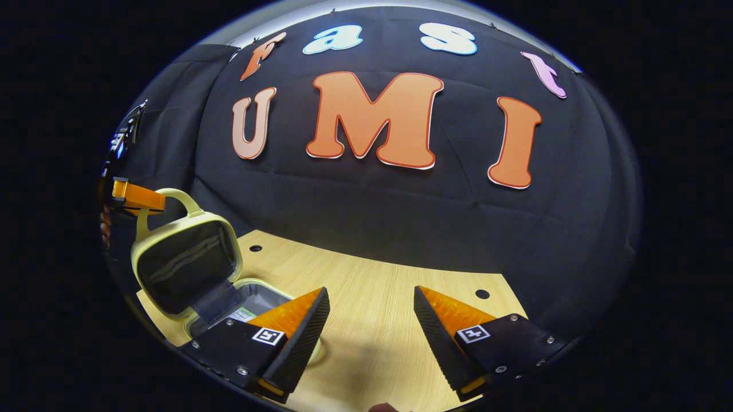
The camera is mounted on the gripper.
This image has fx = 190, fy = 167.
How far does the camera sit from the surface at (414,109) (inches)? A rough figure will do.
Close to 15in.
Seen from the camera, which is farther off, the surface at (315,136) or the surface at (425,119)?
The more distant is the surface at (315,136).
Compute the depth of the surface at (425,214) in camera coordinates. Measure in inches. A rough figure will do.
Approximately 20in.
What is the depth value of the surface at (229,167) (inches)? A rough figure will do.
It's about 24in away.
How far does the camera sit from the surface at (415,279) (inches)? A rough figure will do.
It's roughly 22in from the lens.
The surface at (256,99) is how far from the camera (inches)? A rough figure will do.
18in, roughly.
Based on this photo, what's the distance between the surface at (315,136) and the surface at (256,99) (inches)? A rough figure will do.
My estimate is 14in.
